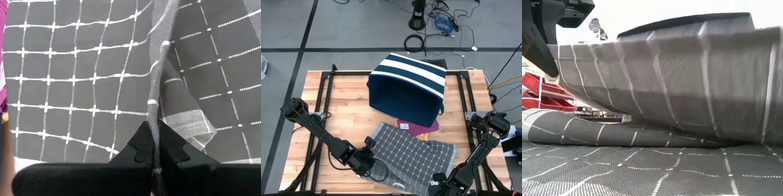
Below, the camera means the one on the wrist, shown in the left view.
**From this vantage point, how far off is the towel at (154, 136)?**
I'd estimate 0.084 metres.

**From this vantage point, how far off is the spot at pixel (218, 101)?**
I'd estimate 0.154 metres.

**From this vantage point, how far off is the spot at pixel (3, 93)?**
I'd estimate 0.262 metres.

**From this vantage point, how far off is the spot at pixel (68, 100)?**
I'd estimate 0.207 metres.

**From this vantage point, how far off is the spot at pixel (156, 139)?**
I'd estimate 0.083 metres.

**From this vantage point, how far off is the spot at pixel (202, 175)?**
I'd estimate 0.043 metres.

